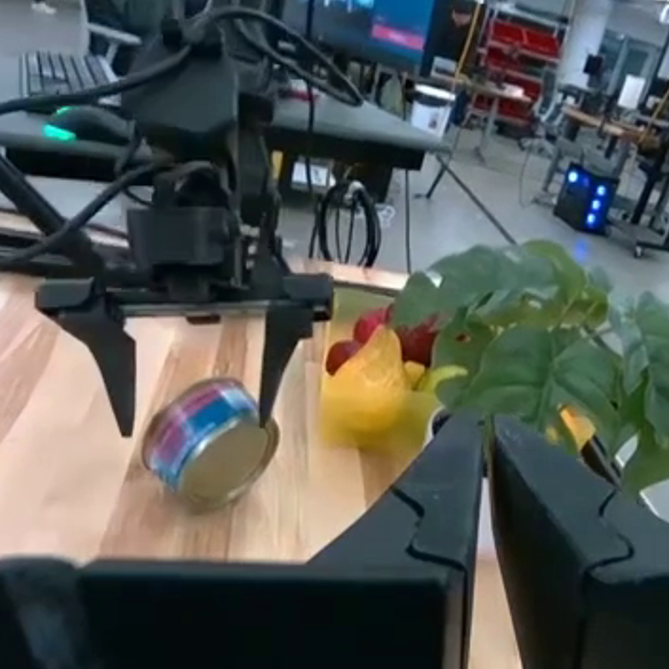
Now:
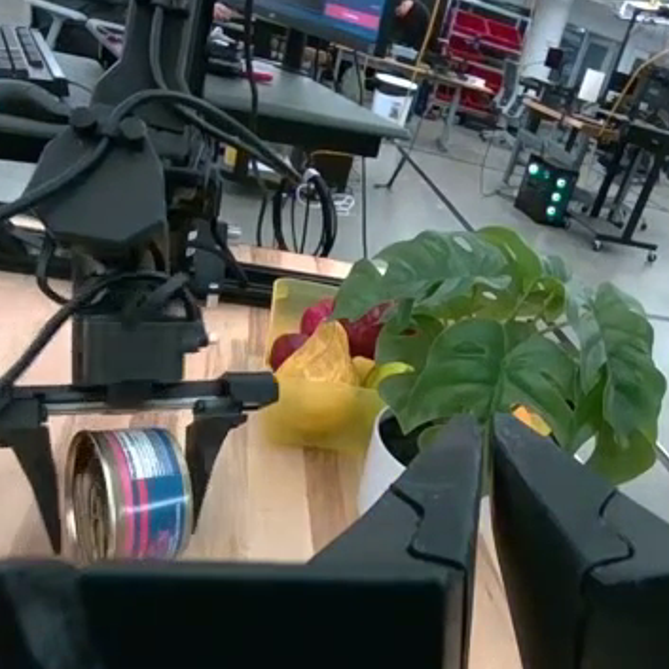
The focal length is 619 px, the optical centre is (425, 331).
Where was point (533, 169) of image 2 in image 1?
[573, 177]
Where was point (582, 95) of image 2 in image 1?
[622, 102]
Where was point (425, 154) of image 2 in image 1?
[463, 164]
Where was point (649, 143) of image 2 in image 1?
out of view
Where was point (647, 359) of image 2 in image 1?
out of view
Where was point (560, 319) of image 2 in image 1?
[602, 326]
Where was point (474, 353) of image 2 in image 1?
[524, 357]
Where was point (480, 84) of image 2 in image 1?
[518, 93]
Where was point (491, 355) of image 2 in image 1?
[540, 359]
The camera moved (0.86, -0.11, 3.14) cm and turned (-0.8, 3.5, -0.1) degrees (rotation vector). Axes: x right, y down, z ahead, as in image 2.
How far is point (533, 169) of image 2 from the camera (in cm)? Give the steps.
In image 1: (573, 177)
Lens distortion: small
With the camera's turn undone = (573, 177) rotated by (0.8, -3.5, 0.1) degrees = (534, 170)
Parallax in x = 534 - 533 = 1 px, too small to triangulate
Estimated depth ~ 499.9 cm
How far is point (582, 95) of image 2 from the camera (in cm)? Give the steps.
In image 1: (622, 102)
Lens distortion: small
With the camera's turn undone = (622, 102) rotated by (0.8, -3.5, 0.1) degrees = (582, 97)
Parallax in y = 97 - 95 = 2 px, too small to triangulate
Estimated depth ~ 511.7 cm
